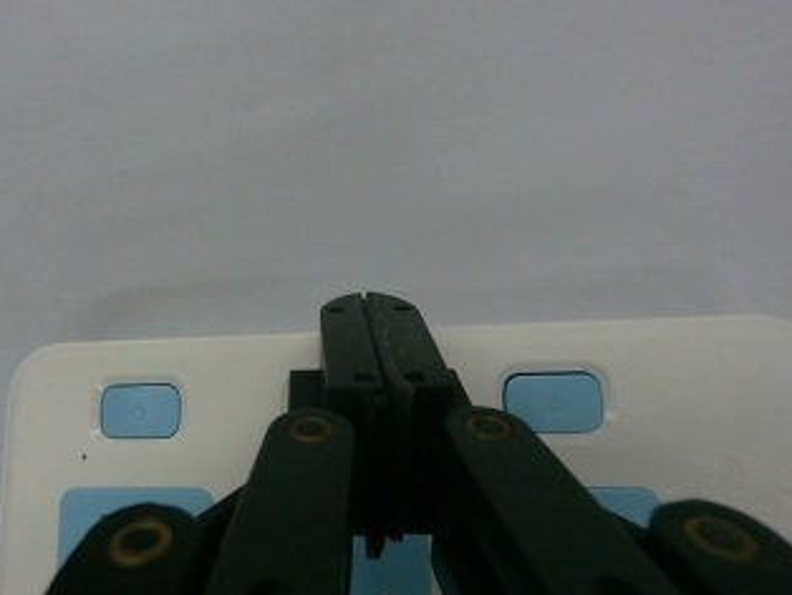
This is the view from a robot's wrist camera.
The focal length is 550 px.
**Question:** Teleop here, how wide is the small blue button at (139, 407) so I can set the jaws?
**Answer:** 11 millimetres

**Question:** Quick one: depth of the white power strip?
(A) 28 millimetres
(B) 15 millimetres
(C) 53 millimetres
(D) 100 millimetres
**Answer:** (D)

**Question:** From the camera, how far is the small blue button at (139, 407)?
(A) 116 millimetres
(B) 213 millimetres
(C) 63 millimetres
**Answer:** (A)

